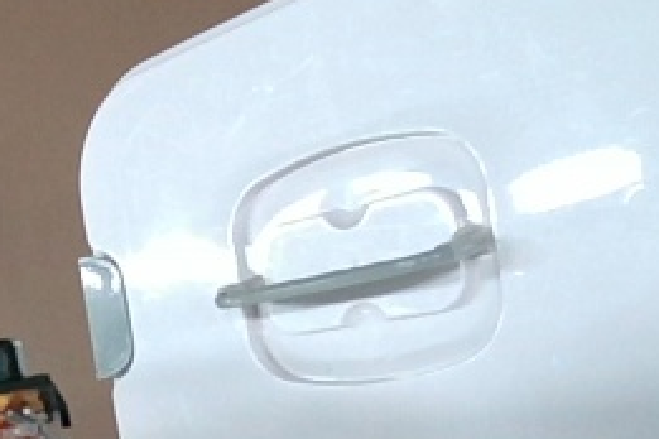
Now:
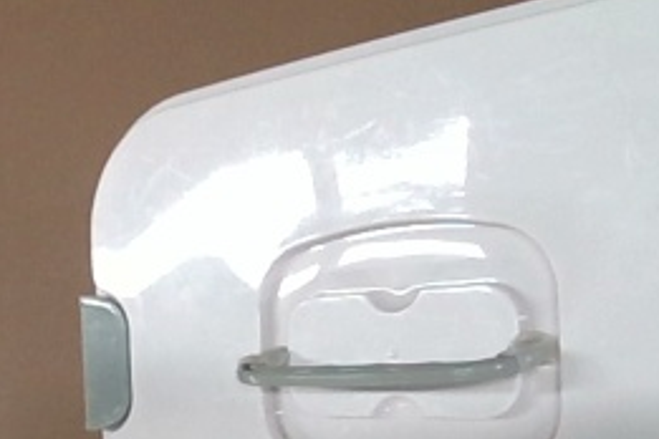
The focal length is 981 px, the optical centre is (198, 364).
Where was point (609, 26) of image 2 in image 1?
out of view
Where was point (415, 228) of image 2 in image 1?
[358, 148]
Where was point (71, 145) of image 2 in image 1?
[70, 132]
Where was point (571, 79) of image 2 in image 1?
out of view
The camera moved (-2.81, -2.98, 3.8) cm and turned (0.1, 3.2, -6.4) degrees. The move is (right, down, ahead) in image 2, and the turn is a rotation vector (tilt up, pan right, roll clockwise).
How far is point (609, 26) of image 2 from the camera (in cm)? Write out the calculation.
Same point in image 1: out of view, so can't triangulate
Depth ≈ 31.0 cm
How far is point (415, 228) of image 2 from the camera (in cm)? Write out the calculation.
Same point in image 1: (358, 148)
Lens distortion: small
Corrected for the turn = (358, 148) rotated by (-0.1, -3.2, 6.4) degrees = (325, 168)
Parallax in x = 325 − 415 = -90 px
Pixels from centre = 325 − 198 = 127 px
Depth = (focal length × move right − pixels from centre × move ahead) ÷ parallax = (981 × (-2.81) − 127 × 3.8) ÷ (-90) = (-2756.61 − 482.6) ÷ (-90) = -3239.21 ÷ (-90) = 36.0 cm
